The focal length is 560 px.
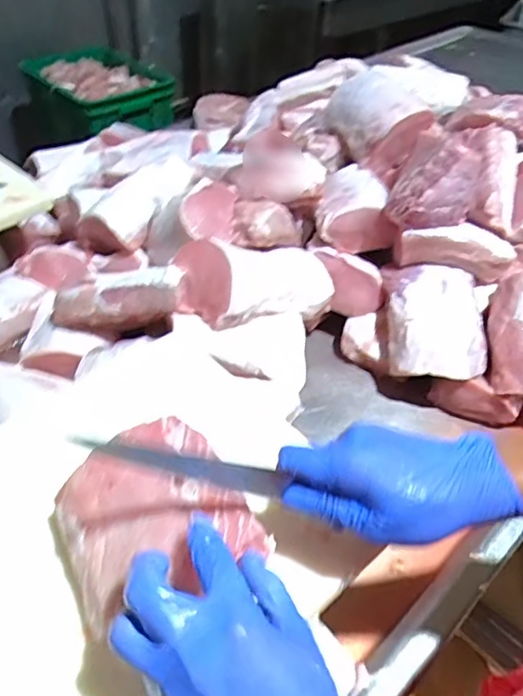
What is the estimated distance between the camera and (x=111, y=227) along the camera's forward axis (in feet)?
2.640

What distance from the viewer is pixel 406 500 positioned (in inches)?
13.60

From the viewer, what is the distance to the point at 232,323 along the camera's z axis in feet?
2.261

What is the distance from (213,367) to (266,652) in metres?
0.425

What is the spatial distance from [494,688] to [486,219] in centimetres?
59.1

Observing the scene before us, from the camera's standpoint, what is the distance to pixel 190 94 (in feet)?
8.376

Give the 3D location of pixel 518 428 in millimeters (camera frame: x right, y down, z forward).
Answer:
(341, 107, 743)

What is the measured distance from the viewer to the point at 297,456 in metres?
0.367

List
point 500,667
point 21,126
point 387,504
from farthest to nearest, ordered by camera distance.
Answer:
1. point 21,126
2. point 500,667
3. point 387,504

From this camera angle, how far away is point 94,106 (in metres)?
1.682

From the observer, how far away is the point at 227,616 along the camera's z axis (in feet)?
0.895

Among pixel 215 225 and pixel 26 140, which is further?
pixel 26 140

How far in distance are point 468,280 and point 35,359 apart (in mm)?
597

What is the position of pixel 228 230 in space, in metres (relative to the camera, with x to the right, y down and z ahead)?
(-0.044, -0.157, 0.744)

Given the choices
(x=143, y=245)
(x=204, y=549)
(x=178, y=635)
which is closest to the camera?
(x=178, y=635)

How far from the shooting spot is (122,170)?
0.971m

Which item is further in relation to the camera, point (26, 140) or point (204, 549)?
point (26, 140)

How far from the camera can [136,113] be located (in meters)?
1.782

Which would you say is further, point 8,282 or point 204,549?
point 8,282

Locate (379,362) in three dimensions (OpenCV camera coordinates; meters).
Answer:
(0.165, 0.021, 0.781)

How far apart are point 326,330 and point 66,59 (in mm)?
1782

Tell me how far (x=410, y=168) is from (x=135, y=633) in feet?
2.283

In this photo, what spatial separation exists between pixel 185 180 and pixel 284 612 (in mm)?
707
